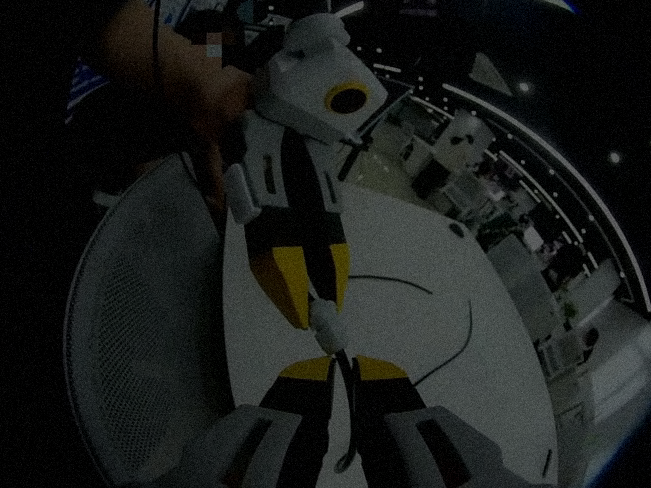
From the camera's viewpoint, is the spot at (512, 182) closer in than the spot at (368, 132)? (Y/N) N
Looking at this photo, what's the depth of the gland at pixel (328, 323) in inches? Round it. ~4 in
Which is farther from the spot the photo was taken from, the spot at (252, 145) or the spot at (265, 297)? the spot at (265, 297)
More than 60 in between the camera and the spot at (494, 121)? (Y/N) Y
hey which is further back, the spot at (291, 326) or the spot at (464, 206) the spot at (464, 206)
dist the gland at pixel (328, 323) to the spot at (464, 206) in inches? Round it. ~126 in
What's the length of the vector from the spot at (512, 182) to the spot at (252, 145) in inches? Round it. ~163 in
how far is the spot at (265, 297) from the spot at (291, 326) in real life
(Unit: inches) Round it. ~2 in
